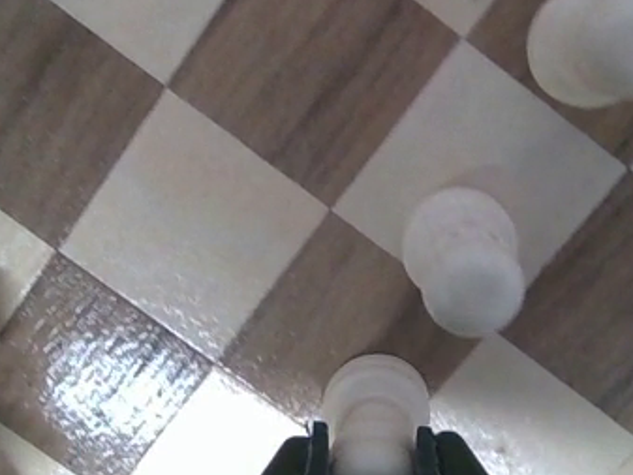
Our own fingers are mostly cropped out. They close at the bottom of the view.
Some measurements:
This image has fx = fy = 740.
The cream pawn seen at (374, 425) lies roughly 0.8 centimetres from the fingertips.
